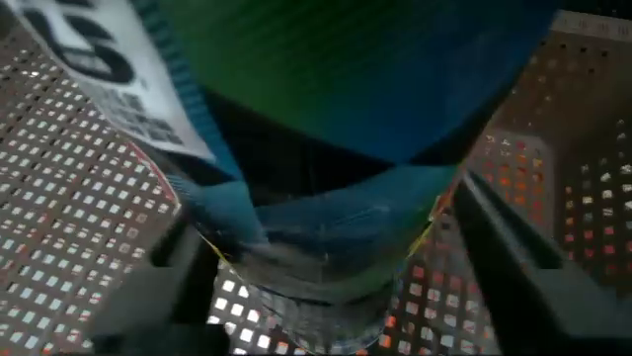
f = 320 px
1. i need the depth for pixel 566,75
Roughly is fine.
17 centimeters
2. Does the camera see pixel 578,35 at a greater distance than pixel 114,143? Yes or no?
no
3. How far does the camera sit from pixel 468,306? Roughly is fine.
17 centimeters
